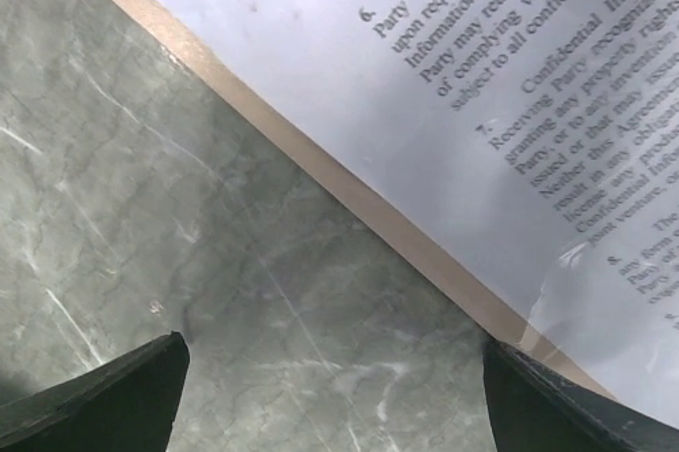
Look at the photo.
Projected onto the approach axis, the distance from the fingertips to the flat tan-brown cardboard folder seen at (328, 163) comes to 2.0 cm.
